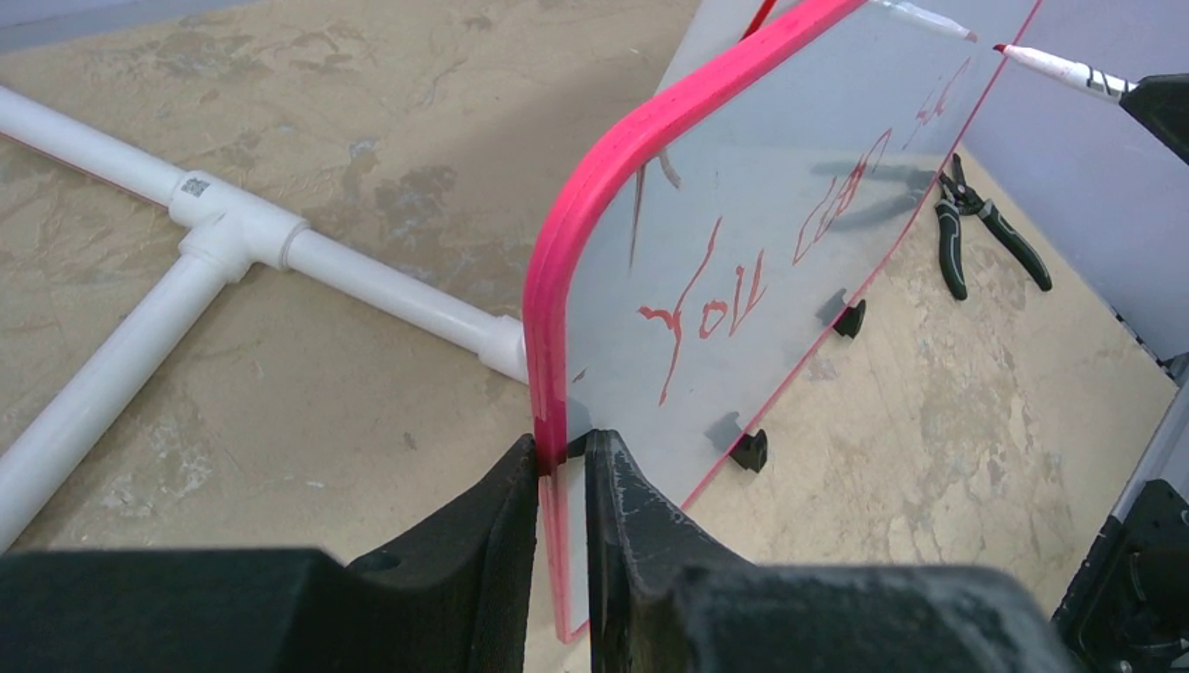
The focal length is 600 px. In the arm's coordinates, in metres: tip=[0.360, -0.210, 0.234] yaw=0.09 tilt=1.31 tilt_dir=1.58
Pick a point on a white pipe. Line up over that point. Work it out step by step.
White pipe: pixel (38, 461)
Where the gripper would land: (570, 440)
Error right in the picture ~ -0.202 m
Error up in the picture ~ 0.026 m, after correcting for the viewing angle (in raw pixels, the point is below the landing spot)
Picture right, in the arm's axes = (cos(yaw), sin(yaw)) = (cos(0.09), sin(0.09)) = (0.996, 0.090)
Picture up, in the arm's axes = (-sin(yaw), cos(yaw)) = (-0.090, 0.996)
Move = error right * picture right + error up * picture up = -0.202 * (0.996, 0.090) + 0.026 * (-0.090, 0.996) = (-0.204, 0.008) m
Target = tip + move = (0.360, -0.210) + (-0.204, 0.008) = (0.156, -0.202) m
Distance to move = sqrt((-0.204)**2 + 0.008**2) = 0.204 m
Already lined up (within 0.02 m)? 0.204 >= 0.02, so no
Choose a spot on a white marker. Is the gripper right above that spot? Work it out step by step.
White marker: pixel (1071, 73)
Where the gripper would land: (570, 440)
Error right in the picture ~ 0.223 m
Error up in the picture ~ 0.184 m
Picture right, in the arm's axes = (cos(yaw), sin(yaw)) = (cos(0.09), sin(0.09)) = (0.996, 0.090)
Picture up, in the arm's axes = (-sin(yaw), cos(yaw)) = (-0.090, 0.996)
Move = error right * picture right + error up * picture up = 0.223 * (0.996, 0.090) + 0.184 * (-0.090, 0.996) = (0.206, 0.203) m
Target = tip + move = (0.360, -0.210) + (0.206, 0.203) = (0.566, -0.007) m
Distance to move = sqrt(0.206**2 + 0.203**2) = 0.289 m
Lined up (within 0.02 m)? 0.289 >= 0.02, so no
